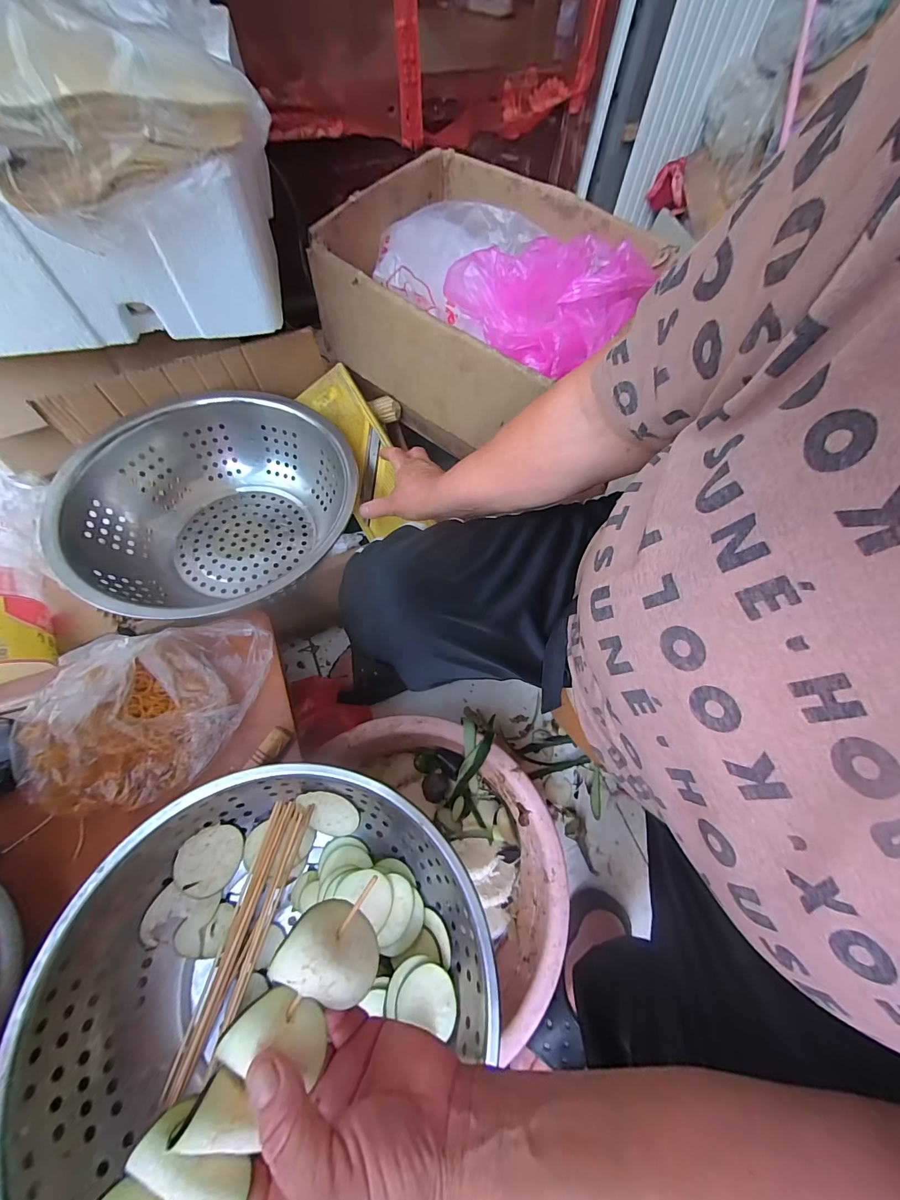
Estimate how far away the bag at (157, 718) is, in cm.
42.4
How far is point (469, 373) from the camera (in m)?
0.498
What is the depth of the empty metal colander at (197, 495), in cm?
55.4
